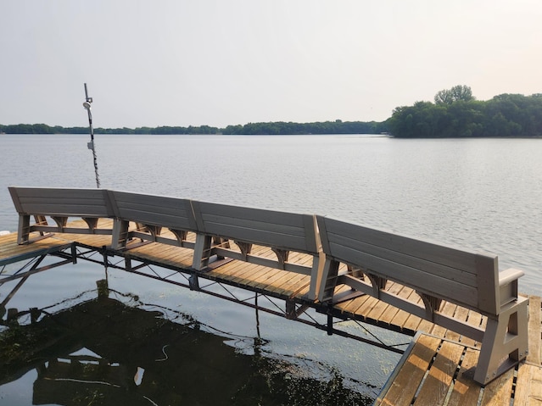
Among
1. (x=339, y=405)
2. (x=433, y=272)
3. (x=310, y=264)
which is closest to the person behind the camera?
(x=433, y=272)

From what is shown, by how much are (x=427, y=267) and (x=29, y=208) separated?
7.62 m

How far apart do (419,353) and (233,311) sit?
16.6 feet

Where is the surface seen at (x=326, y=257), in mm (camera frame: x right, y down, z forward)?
(675, 667, 4988)

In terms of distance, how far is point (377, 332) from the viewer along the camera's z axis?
7.44 meters

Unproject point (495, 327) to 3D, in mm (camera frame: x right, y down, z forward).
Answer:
(1884, 1047, 3413)

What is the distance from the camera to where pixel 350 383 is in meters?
5.88

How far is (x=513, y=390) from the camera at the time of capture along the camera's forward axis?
3.39 m

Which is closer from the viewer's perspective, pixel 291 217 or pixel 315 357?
pixel 291 217

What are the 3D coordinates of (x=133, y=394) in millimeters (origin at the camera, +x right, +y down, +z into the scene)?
(-1869, 2609, 5529)

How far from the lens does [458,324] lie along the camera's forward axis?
152 inches

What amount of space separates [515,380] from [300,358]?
3580mm

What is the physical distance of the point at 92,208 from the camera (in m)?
7.43

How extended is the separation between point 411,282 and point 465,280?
628 millimetres

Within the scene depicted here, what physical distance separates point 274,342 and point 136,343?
2.35 m

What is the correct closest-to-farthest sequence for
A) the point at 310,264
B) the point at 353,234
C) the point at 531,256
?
the point at 353,234
the point at 310,264
the point at 531,256

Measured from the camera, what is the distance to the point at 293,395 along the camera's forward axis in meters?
5.48

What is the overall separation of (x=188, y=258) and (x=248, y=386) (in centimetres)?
239

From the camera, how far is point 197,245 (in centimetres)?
634

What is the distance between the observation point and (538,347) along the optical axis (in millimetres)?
4017

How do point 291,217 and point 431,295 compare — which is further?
point 291,217

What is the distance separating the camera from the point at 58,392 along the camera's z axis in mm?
5560

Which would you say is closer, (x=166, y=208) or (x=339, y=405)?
(x=339, y=405)
